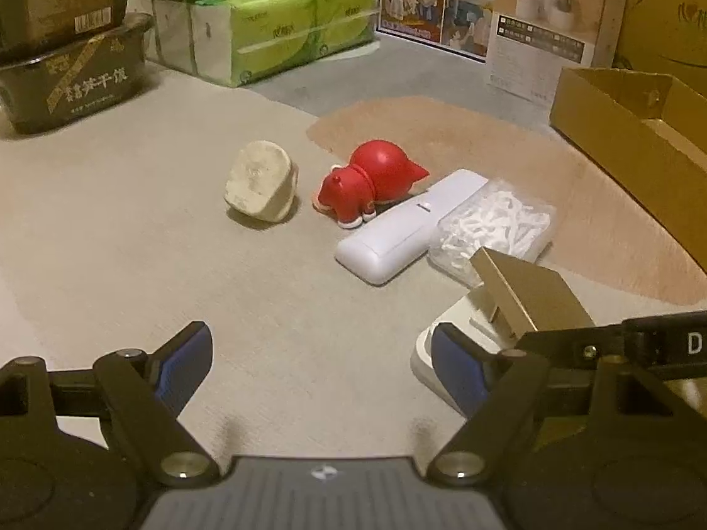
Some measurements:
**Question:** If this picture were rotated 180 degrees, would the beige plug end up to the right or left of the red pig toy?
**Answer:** Right

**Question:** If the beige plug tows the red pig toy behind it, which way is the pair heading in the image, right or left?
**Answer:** Left

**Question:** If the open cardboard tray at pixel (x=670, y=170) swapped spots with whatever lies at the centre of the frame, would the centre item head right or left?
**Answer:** Right

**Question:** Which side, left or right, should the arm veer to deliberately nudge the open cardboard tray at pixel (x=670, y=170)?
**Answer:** Right

